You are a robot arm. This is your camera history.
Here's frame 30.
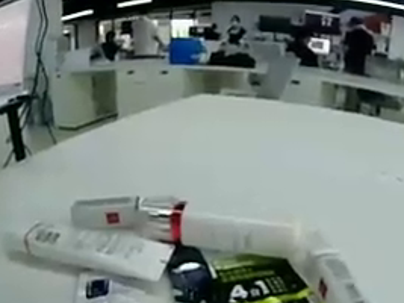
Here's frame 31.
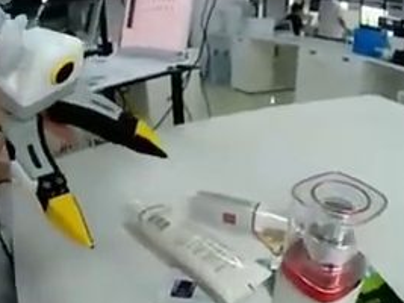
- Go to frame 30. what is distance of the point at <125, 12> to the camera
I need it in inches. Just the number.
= 213.8
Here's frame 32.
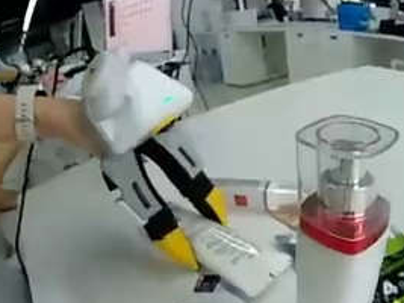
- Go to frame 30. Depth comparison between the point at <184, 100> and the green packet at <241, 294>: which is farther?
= point at <184, 100>
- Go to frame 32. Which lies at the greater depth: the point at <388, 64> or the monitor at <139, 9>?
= point at <388, 64>
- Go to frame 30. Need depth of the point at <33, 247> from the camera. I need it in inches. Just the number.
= 11.5
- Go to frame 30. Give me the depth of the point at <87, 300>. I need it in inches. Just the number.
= 9.7
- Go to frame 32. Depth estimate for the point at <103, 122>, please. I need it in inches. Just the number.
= 9.4
